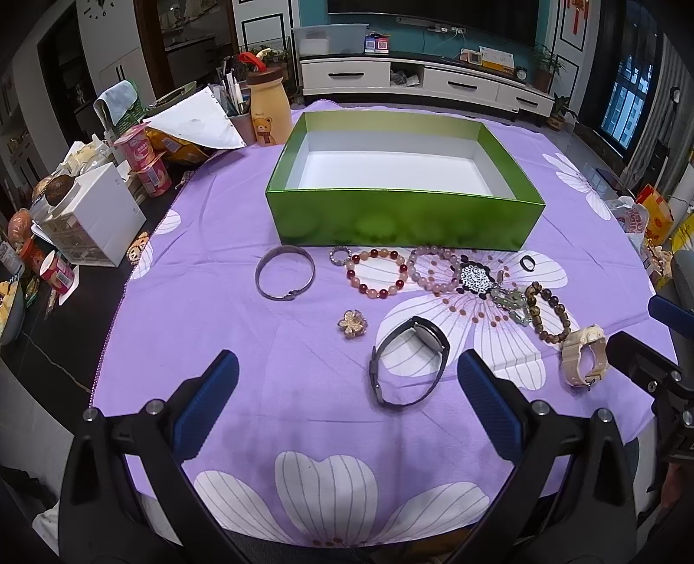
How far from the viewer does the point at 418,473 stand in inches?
6.03

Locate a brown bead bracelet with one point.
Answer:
(548, 310)

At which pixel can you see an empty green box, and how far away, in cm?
(403, 216), 24.0 cm

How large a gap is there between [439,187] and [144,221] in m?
0.450

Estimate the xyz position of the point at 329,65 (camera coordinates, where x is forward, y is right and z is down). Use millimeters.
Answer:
(1370, -117, -1398)

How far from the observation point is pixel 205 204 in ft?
1.094

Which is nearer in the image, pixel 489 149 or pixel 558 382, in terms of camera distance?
pixel 558 382

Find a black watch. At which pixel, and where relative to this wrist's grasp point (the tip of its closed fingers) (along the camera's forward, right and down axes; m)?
[407,364], offset (0.075, 0.050, 0.038)

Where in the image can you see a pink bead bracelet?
[433,269]

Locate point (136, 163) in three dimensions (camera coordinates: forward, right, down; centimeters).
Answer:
(30.0, -33.9, -17.9)

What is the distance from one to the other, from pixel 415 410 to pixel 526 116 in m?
2.605

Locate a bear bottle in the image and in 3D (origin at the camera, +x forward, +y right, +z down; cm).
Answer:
(269,108), at (36.7, -12.9, -27.6)

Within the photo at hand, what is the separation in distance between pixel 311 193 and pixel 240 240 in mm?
118

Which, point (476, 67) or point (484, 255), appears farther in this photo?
point (476, 67)

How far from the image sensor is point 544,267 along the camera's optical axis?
0.256 meters

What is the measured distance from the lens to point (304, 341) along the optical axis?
22.0cm

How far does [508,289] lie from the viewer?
0.795 ft

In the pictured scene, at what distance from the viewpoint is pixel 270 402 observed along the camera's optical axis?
19.0 cm

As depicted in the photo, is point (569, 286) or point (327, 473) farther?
point (569, 286)

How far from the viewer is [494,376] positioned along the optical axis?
3.29 inches

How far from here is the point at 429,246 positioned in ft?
0.894

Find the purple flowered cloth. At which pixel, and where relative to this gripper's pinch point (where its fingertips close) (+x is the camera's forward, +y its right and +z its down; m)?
(260, 347), offset (0.086, -0.075, 0.028)

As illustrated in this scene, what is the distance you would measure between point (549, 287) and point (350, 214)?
0.239 metres
